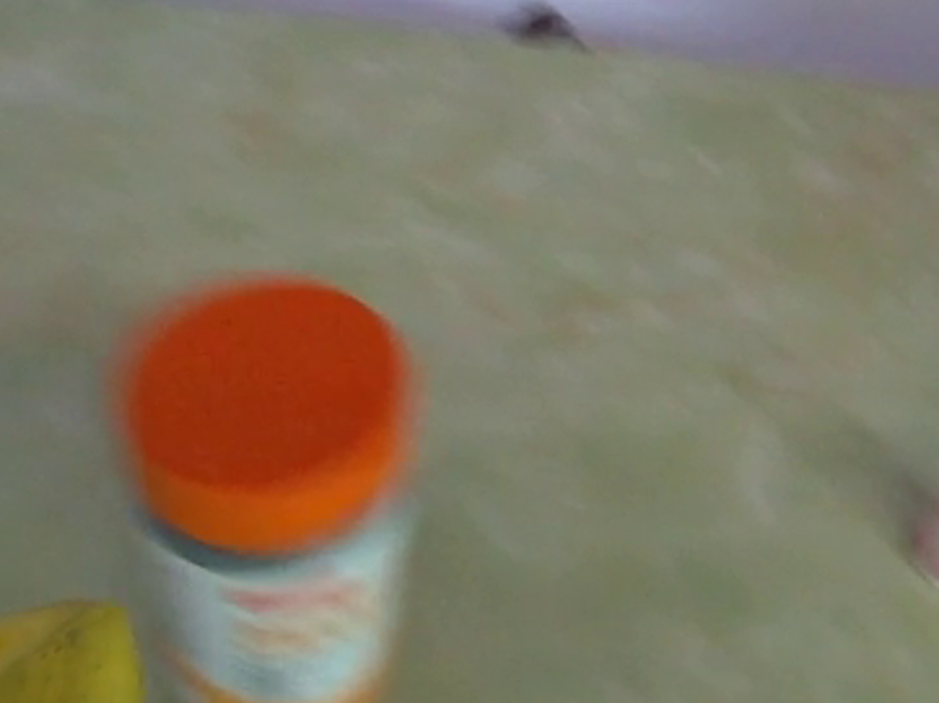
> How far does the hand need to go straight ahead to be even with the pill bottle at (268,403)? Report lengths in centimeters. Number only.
7.6
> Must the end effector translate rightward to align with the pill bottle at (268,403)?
no
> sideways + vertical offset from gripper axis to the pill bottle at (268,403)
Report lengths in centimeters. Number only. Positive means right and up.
(-6.2, -3.5)
